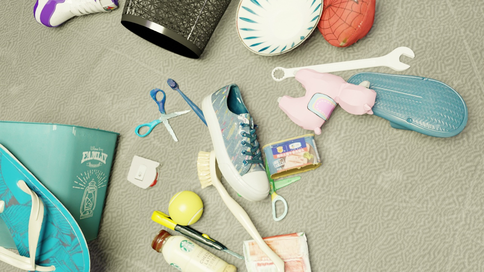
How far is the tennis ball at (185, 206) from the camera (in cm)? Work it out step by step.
Opposite edges: (168, 207), (203, 207)
Actual size across the line of sight ≈ 6.7 cm
Apparent size = 203 - 168 = 35 px
Focal length ≈ 350 px
Distance from the camera = focal length * actual size / apparent size = 350 * 6.7 / 35 = 67.0 cm
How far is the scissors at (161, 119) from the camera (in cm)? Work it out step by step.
Opposite edges: (160, 89), (141, 137)
Actual size across the line of sight ≈ 10.9 cm
Apparent size = sqrt((160 - 141)^2 + (137 - 89)^2) = 52 px
Distance from the camera = focal length * actual size / apparent size = 350 * 10.9 / 52 = 73.4 cm
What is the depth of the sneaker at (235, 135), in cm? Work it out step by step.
Opposite edges: (222, 87), (254, 201)
Actual size across the line of sight ≈ 21.8 cm
Apparent size = sqrt((254 - 222)^2 + (201 - 87)^2) = 118 px
Distance from the camera = focal length * actual size / apparent size = 350 * 21.8 / 118 = 64.7 cm
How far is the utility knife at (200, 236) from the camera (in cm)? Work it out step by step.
Opposite edges: (152, 213), (243, 259)
Actual size across the line of sight ≈ 19.5 cm
Apparent size = sqrt((243 - 152)^2 + (259 - 213)^2) = 102 px
Distance from the camera = focal length * actual size / apparent size = 350 * 19.5 / 102 = 66.9 cm
